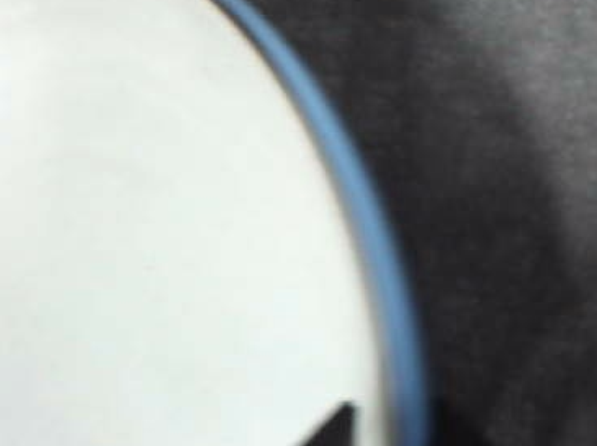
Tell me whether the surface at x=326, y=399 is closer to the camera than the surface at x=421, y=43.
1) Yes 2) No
1)

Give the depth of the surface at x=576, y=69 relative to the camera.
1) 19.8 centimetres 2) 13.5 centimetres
2)

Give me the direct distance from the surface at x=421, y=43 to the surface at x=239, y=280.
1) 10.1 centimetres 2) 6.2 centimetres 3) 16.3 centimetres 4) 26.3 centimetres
2)

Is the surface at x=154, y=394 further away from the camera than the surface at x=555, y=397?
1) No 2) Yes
2)

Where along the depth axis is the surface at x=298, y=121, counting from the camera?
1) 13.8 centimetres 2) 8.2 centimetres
1)

